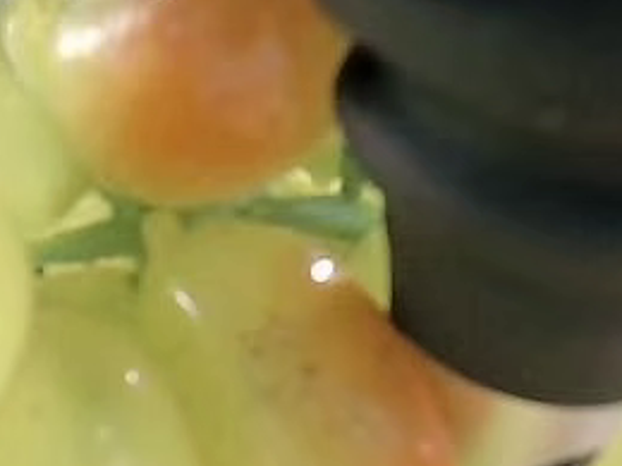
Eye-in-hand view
Please tell me the depth of pixel (391, 276) as seen from the camera. [inches] -> 3.2 inches.
At what distance from the camera does pixel (130, 53) appear, in inches? -> 3.2 inches.
what depth is pixel (261, 366) at
[inches] -> 2.9 inches.
At what distance from the camera does pixel (106, 440) appear, in inches? -> 2.8 inches.
Determine whether pixel (599, 328) is located at a distance greater than 7 inches from the camera. Yes or no? -> No.
Estimate the camera's range to pixel (412, 328). [inches] -> 3.1 inches.
Please tell me the depth of pixel (242, 168) as seen from the camera. [inches] -> 3.3 inches.
